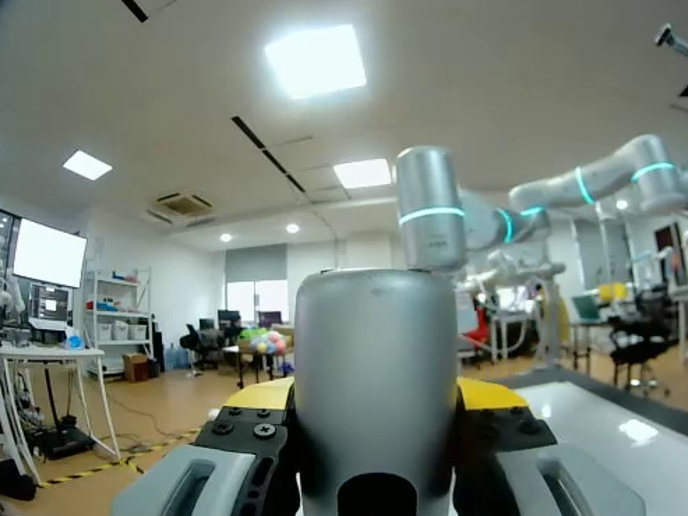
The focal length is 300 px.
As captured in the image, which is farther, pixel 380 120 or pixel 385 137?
pixel 385 137

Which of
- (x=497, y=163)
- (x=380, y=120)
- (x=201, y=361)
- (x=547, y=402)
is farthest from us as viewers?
(x=201, y=361)

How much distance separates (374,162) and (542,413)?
313.2 centimetres

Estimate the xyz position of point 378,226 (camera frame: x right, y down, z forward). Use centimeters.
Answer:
(59.4, -53.8, 502.6)

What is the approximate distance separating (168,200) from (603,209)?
6.886 metres

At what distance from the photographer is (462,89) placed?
2008 millimetres

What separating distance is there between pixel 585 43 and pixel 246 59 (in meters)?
2.510

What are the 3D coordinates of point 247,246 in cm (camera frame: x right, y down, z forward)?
(-192.7, -23.0, 569.1)

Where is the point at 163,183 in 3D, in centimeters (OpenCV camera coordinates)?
(-234.7, -93.2, 321.9)

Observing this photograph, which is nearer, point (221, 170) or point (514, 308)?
point (221, 170)

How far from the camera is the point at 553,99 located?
1.885 m

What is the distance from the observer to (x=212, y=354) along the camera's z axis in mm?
4729

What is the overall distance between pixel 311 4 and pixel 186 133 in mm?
1727

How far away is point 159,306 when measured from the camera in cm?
441.6

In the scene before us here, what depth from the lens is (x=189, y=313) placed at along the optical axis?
4983mm

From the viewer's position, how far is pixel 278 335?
224.2cm

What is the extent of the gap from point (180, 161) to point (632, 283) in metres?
6.819

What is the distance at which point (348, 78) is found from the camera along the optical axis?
1859mm

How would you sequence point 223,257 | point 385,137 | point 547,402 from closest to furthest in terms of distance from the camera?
1. point 547,402
2. point 385,137
3. point 223,257

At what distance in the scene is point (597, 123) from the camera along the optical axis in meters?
2.002

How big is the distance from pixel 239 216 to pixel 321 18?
3584 mm

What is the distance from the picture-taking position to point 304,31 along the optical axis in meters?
1.495

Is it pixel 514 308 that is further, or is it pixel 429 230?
pixel 514 308
